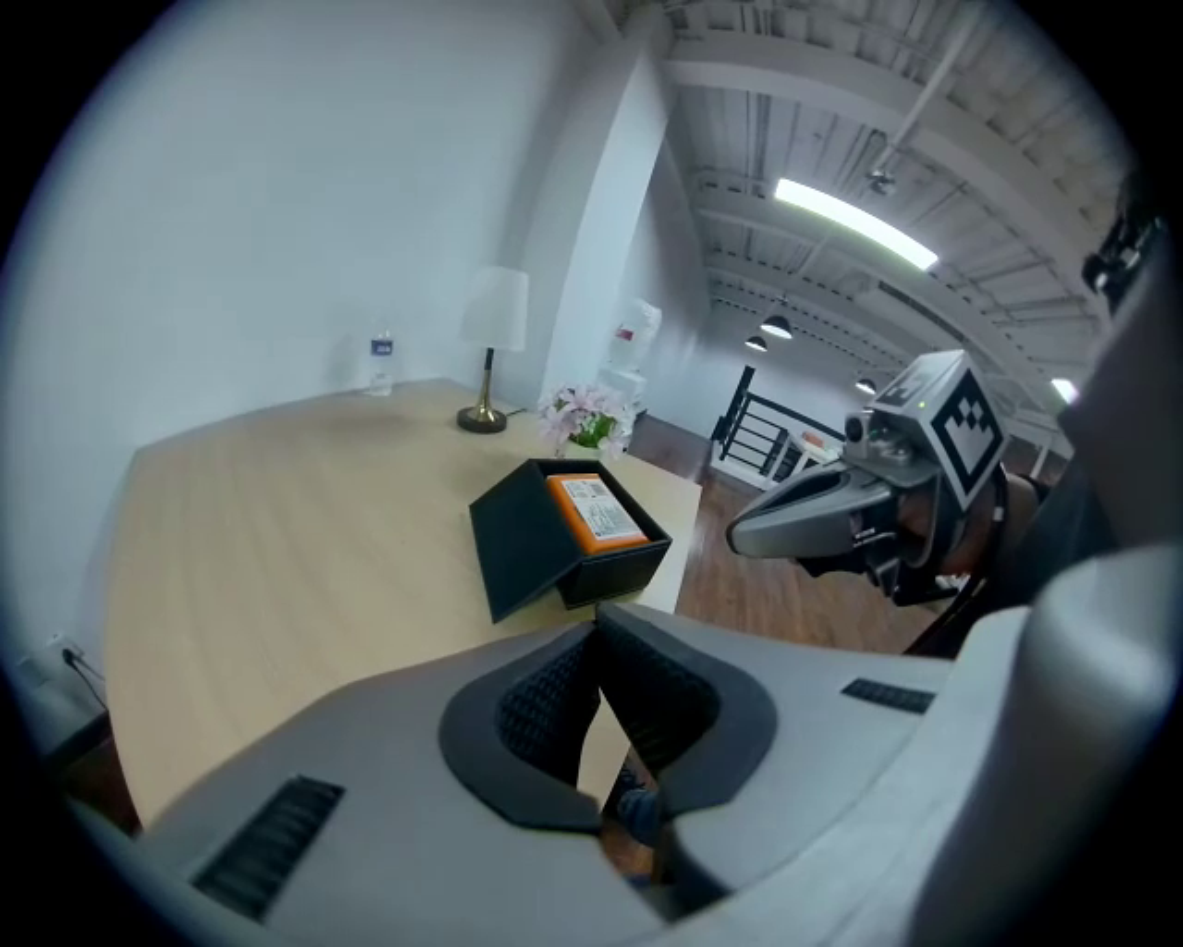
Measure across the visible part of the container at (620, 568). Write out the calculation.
Actual size ≈ 22.9 cm
Edge pixels: (475, 548), (648, 515)
Size in pixels = sqrt((648 - 475)^2 + (548 - 515)^2) = 176 px
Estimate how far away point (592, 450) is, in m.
0.530
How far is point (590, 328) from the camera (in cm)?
133.4
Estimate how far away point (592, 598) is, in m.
0.316
